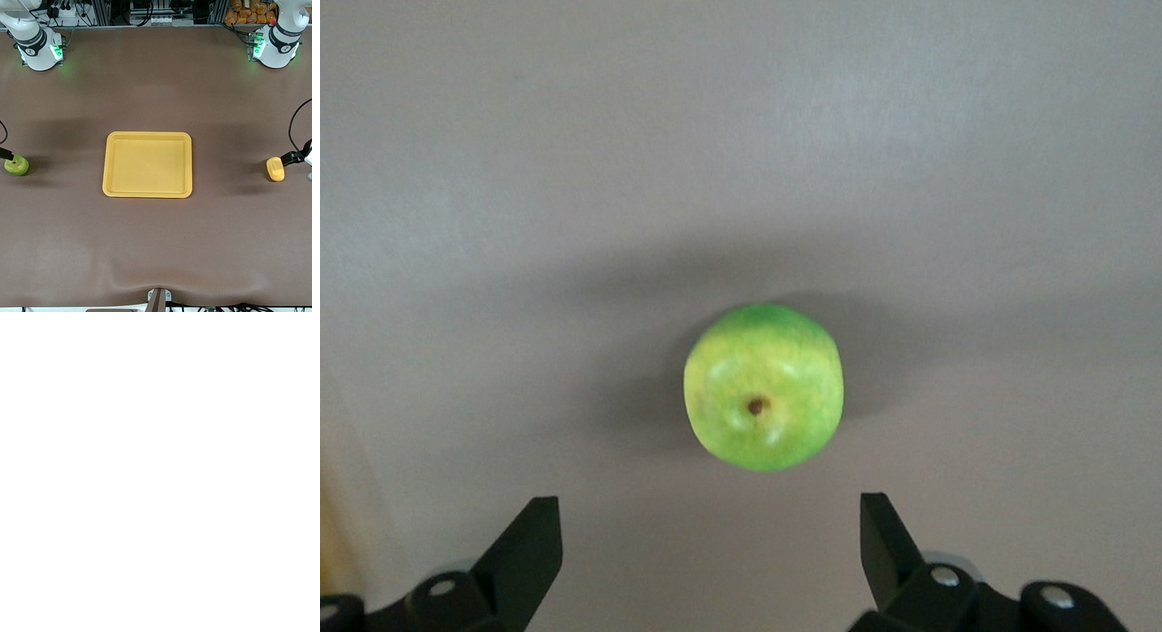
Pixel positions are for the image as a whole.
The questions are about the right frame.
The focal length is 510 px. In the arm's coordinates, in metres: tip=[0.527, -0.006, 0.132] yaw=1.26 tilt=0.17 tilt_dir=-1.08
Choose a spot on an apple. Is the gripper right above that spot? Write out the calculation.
Apple: at (764, 386)
Where the gripper would land: (737, 411)
Error right in the image ≈ 0.013 m
Error up in the image ≈ 0.014 m
Image right, in the arm's axes = (cos(yaw), sin(yaw)) = (cos(1.26), sin(1.26)) = (0.306, 0.952)
Image up, in the arm's axes = (-sin(yaw), cos(yaw)) = (-0.952, 0.306)
Move = error right × image right + error up × image up = 0.013 × (0.306, 0.952) + 0.014 × (-0.952, 0.306) = (-0.009, 0.017) m
New position = tip + move = (0.527, -0.006) + (-0.009, 0.017) = (0.518, 0.011) m
Length of the move = √((-0.009)² + 0.017²) = 0.019 m
Lined up (within 0.02 m)? 0.019 < 0.02, so yes
